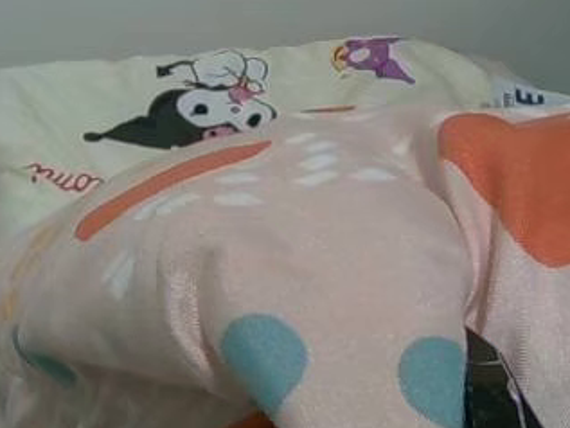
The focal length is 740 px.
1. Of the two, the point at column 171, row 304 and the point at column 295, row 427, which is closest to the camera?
the point at column 295, row 427
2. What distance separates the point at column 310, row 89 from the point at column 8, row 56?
approx. 37.9 cm
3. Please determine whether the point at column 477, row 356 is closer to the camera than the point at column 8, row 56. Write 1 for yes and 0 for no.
1
